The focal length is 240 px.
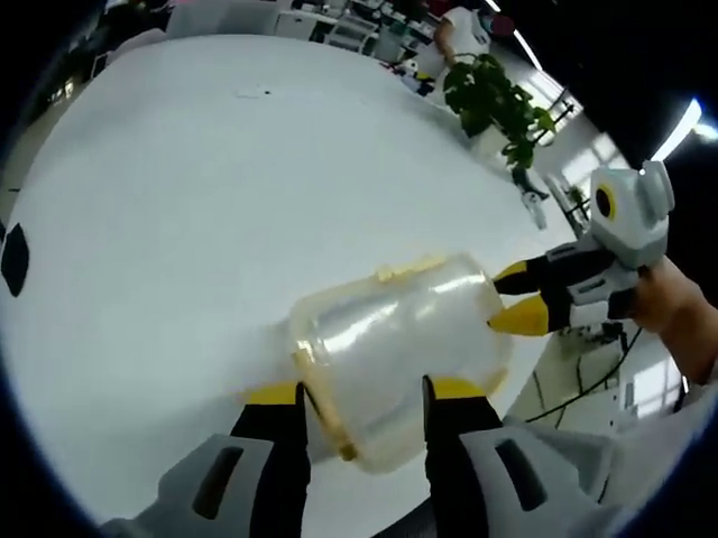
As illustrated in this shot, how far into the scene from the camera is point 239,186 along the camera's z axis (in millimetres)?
205

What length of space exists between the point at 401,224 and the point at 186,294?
0.241m

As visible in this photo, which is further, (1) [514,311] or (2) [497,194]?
(2) [497,194]

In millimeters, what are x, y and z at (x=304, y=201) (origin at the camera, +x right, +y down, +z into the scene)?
(-62, -71, 234)

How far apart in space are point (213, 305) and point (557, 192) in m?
3.865

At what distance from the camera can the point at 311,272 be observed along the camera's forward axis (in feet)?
0.672

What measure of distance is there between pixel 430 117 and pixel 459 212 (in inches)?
15.64

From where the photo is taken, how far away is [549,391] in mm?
1647

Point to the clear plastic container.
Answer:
(392,337)

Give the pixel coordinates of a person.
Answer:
(456, 22)

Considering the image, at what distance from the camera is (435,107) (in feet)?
2.216

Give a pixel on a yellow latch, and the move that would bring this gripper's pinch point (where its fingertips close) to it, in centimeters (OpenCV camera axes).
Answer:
(325, 398), offset (-1.6, 1.0, -2.4)

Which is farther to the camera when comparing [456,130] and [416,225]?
[456,130]

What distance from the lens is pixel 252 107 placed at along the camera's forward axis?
0.265 metres

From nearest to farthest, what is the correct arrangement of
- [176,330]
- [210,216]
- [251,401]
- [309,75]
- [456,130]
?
[251,401] < [176,330] < [210,216] < [309,75] < [456,130]

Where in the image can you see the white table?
(202, 179)

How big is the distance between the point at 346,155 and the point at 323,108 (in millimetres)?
134

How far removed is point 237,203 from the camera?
197mm

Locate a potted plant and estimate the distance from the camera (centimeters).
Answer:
[495, 95], 40.6 centimeters

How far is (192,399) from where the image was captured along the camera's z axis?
11.6cm

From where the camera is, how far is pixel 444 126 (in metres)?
0.589

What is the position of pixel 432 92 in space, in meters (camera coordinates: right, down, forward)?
(0.253, -0.663, 0.679)
